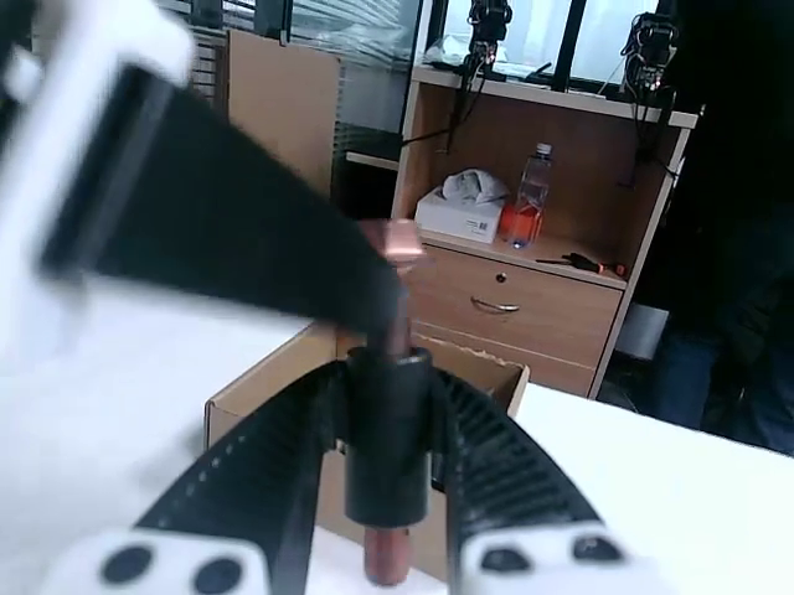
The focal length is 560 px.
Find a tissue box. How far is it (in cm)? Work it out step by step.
Position in the image: (459, 217)
Endpoints: (417, 208), (497, 222)
Size in pixels = √((497 - 417)² + (222 - 208)²) = 81 px
Actual size ≈ 18.1 cm
Depth = focal length · actual size / size in pixels = 560 · 18.1 / 81 = 125.1 cm
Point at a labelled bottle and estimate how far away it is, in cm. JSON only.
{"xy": [522, 213], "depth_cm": 122.7}
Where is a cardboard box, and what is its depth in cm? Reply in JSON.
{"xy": [503, 378], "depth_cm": 39.2}
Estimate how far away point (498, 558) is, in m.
0.075
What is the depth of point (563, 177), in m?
1.336
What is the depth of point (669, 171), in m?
1.038
